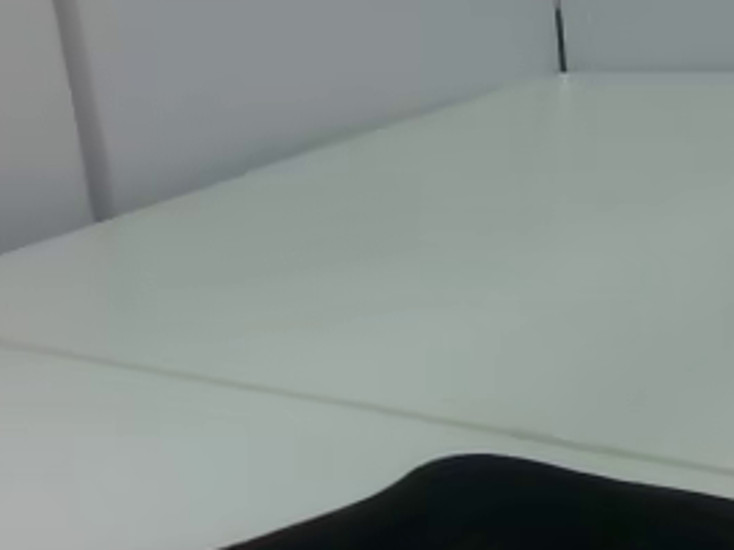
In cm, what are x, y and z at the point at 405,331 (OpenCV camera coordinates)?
(1.5, 2.2, 65.5)

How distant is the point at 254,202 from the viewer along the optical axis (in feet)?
3.084

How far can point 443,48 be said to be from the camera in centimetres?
112.2

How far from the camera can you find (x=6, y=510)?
523mm

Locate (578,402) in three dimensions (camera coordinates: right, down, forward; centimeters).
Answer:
(7.0, 4.2, 54.7)

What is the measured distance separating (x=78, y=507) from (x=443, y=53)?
66.2 centimetres

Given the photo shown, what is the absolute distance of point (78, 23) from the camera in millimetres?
923

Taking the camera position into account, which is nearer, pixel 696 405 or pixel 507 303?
pixel 696 405

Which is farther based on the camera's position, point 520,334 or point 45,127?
point 45,127

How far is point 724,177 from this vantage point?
2.740ft

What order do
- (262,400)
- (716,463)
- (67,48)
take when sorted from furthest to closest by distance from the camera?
(67,48) → (262,400) → (716,463)

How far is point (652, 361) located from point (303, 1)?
20.19 inches

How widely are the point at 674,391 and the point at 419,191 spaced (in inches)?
14.84

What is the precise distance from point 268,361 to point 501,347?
0.297 feet

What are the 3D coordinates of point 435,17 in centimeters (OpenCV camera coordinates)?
(4.6, -17.1, 111.1)

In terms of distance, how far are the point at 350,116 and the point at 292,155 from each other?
5.4cm

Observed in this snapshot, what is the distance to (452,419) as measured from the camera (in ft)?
1.795

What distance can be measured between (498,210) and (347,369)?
240 millimetres

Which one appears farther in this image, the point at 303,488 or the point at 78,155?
the point at 78,155

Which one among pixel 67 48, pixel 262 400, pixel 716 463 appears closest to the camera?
pixel 716 463

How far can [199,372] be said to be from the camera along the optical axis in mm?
638

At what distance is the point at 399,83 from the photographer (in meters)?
1.098

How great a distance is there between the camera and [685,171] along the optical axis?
0.860 meters
